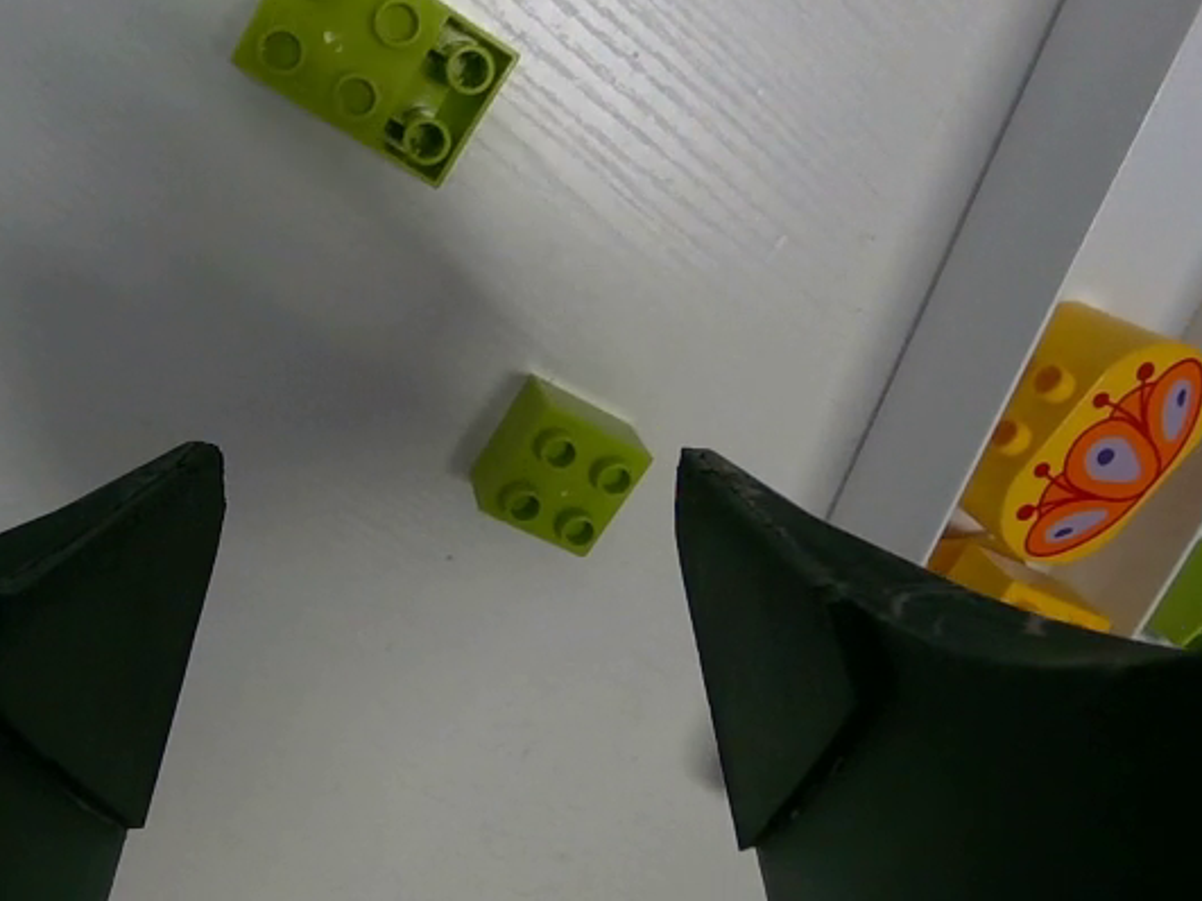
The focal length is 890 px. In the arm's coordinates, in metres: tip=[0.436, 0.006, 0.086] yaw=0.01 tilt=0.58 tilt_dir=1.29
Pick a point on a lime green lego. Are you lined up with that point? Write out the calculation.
Lime green lego: at (345, 35)
Where the gripper would land: (402, 340)
Gap right in the image ≈ -0.012 m
Gap up in the image ≈ 0.068 m
Image right, in the arm's axes = (cos(yaw), sin(yaw)) = (cos(0.01), sin(0.01)) = (1.000, 0.010)
Image up, in the arm's axes = (-sin(yaw), cos(yaw)) = (-0.010, 1.000)
Move = gap right * image right + gap up * image up = -0.012 * (1.000, 0.010) + 0.068 * (-0.010, 1.000) = (-0.013, 0.068) m
New position = tip + move = (0.436, 0.006) + (-0.013, 0.068) = (0.423, 0.074) m
Length of the move = sqrt((-0.013)^2 + 0.068^2) = 0.069 m
Lined up (within 0.02 m)? 0.069 >= 0.02, so no
